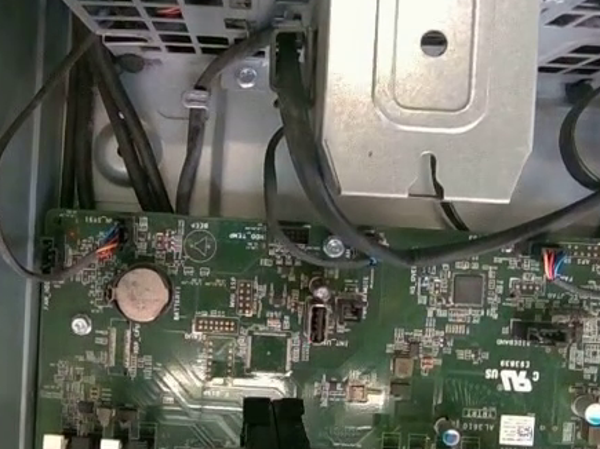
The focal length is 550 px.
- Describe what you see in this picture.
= I see a green circuit board inside a metal case, with black cables running over it, a round silvery battery on its left side and a silver metal bracket above it.
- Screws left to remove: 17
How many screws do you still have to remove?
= I still have 17 screws to remove.
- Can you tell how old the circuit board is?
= No, I can't tell its age.
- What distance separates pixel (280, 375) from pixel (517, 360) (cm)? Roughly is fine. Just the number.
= 9
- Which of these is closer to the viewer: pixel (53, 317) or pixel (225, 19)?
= pixel (225, 19)
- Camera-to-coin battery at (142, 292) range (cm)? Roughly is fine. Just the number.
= 20
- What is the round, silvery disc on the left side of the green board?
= A coin cell battery.
